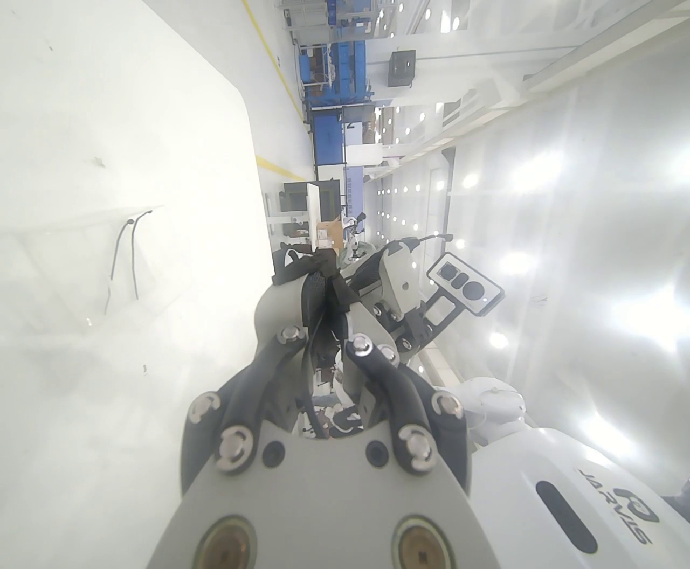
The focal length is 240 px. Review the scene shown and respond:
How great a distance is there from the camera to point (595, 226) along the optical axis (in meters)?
3.20

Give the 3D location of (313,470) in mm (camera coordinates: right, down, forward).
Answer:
(-4, 45, 57)

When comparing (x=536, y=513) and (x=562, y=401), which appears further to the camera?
(x=562, y=401)

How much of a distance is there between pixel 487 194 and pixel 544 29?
2295 mm

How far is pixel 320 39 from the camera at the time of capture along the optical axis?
4421 mm

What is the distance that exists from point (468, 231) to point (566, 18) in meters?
3.15

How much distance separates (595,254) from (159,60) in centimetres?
475.1

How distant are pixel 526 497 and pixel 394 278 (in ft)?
1.34

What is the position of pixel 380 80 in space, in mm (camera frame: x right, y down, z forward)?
(943, -3925, 4670)

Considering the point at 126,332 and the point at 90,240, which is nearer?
the point at 90,240

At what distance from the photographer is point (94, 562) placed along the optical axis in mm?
198

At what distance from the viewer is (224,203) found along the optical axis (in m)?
0.46

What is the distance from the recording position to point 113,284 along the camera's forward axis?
22.9 cm

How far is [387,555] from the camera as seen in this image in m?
0.04

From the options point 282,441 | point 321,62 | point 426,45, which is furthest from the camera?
point 321,62

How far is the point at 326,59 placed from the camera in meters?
4.69

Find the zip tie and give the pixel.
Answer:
(132,251)

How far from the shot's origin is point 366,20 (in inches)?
166.36
